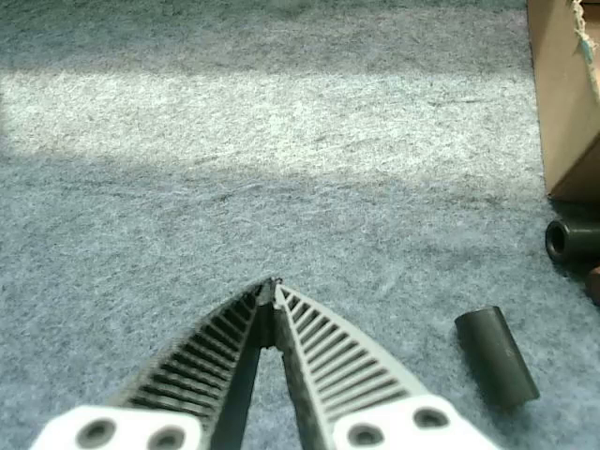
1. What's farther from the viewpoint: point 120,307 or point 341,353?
point 120,307
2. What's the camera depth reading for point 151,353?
about 17.7cm
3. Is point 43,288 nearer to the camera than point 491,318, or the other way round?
point 491,318
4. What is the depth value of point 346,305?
about 18.1cm
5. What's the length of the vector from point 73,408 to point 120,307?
about 4.2cm
